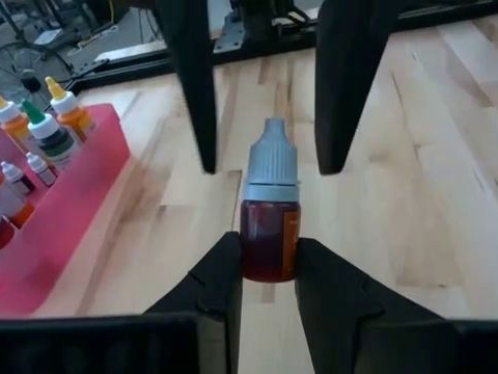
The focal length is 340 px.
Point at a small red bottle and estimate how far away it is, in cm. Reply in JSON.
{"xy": [270, 206], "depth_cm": 9.5}
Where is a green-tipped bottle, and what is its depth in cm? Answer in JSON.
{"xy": [55, 140], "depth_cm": 36.2}
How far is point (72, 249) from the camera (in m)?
0.342
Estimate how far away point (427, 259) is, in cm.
24.9
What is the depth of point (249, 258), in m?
0.097
